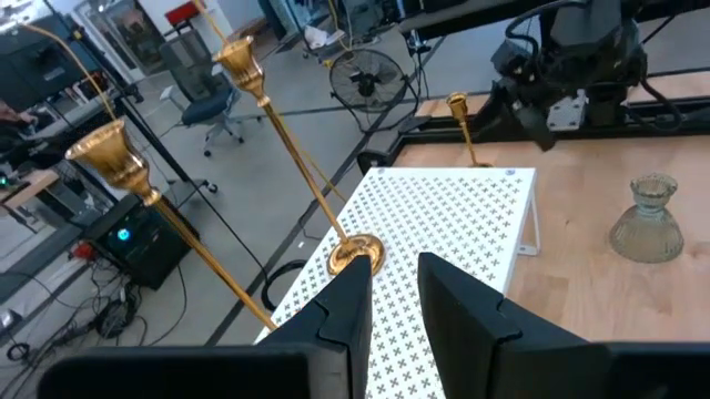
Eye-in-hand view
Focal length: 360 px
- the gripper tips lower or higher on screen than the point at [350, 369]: higher
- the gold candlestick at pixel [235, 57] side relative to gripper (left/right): left
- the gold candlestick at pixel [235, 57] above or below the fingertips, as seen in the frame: above
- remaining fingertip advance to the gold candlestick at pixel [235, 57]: 166 mm
